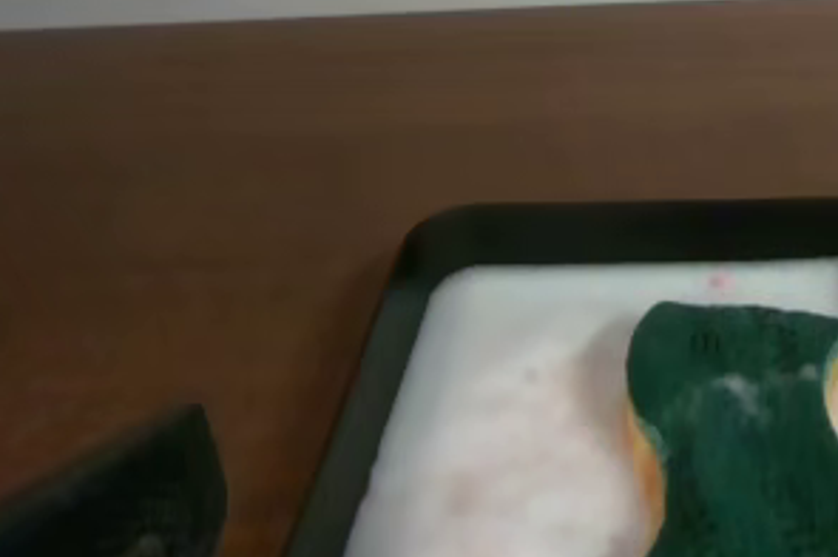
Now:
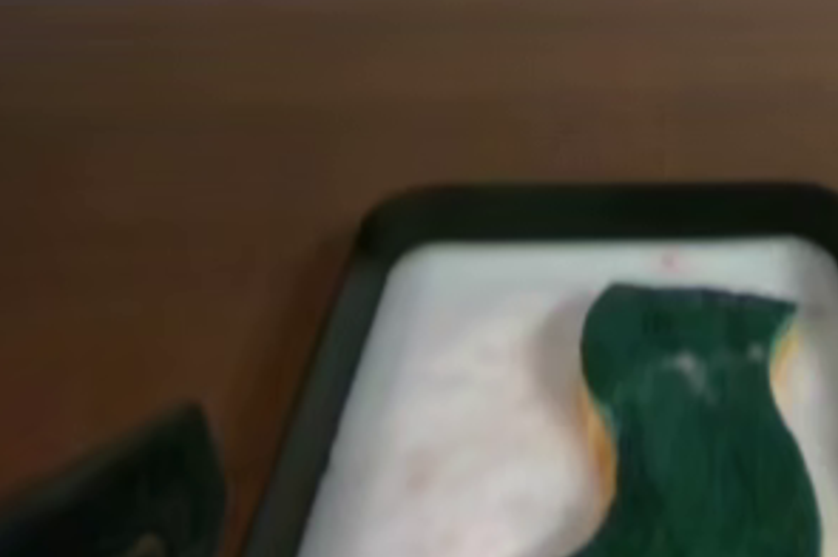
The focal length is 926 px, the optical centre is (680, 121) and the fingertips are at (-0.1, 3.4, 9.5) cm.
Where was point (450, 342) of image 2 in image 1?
[492, 365]
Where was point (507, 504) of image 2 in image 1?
[551, 530]
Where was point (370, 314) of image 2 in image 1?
[411, 337]
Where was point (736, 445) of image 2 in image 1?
[790, 469]
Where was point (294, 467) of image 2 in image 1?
[330, 490]
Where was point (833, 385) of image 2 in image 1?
out of view
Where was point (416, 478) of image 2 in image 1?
[457, 503]
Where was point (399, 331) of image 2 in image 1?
[440, 354]
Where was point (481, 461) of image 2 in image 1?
[525, 486]
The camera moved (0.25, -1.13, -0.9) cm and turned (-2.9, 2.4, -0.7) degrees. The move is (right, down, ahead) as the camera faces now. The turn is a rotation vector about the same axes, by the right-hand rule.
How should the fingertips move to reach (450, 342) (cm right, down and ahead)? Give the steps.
Same point in image 1: (492, 365)
Lens distortion: small
Corrected for the turn = (492, 365) rotated by (2.9, -2.4, 0.7) degrees = (451, 315)
Parallax in y = 315 - 342 = -27 px
Pixels from centre = 315 - 121 = 194 px
Depth = (focal length × move down - pixels from centre × move ahead) / parallax = (926 × (-1.13) - 194 × (-0.9)) / (-27) = (-1046.38 - (-174.6)) / (-27) = -871.78 / (-27) = 32.3 cm
Right of the camera = (x - centre x) × depth / focal length = (450 - 680) × 32.3 / 926 = -8.0 cm
Down from the camera = (y - centre y) × depth / focal length = (342 - 121) × 32.3 / 926 = 7.7 cm
Offset = (right, down, depth) - fingertips = (-8.0, 7.7, 32.3) - (-0.1, 3.4, 9.5) = (-7.9, 4.3, 22.8) cm
Would closing now pinch that exact spot? no
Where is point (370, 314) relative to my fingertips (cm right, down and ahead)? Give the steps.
Same point in image 1: (411, 337)
Lens distortion: small
Corrected for the turn = (411, 337) rotated by (2.9, -2.4, 0.7) degrees = (369, 287)
Parallax in y = 287 - 314 = -27 px
Pixels from centre = 287 - 121 = 166 px
Depth = (focal length × move down - pixels from centre × move ahead) / parallax = (926 × (-1.13) - 166 × (-0.9)) / (-27) = (-1046.38 - (-149.4)) / (-27) = -896.98 / (-27) = 33.2 cm
Right of the camera = (x - centre x) × depth / focal length = (370 - 680) × 33.2 / 926 = -11.1 cm
Down from the camera = (y - centre y) × depth / focal length = (314 - 121) × 33.2 / 926 = 6.9 cm
Offset = (right, down, depth) - fingertips = (-11.1, 6.9, 33.2) - (-0.1, 3.4, 9.5) = (-11.0, 3.5, 23.7) cm
Would closing now pinch that exact spot? no
